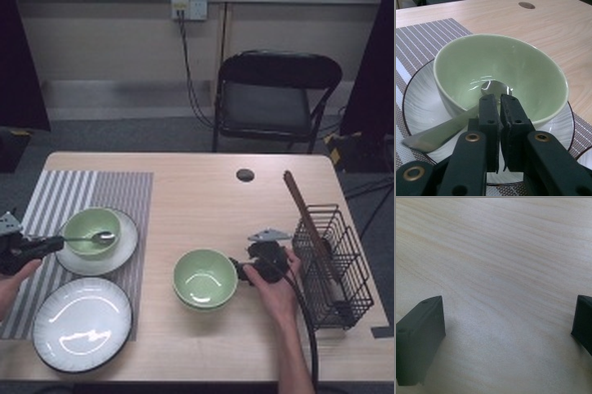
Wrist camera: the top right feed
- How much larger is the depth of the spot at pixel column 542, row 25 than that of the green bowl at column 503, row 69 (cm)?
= 21.4
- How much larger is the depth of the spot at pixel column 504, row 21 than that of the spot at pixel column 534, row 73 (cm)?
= 20.6
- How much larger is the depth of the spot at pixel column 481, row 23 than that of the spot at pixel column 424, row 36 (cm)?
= 7.2
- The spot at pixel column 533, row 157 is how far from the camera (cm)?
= 6.7
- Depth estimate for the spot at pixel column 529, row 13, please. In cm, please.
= 47.1
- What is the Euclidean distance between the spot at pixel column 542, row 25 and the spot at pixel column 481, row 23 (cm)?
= 15.3
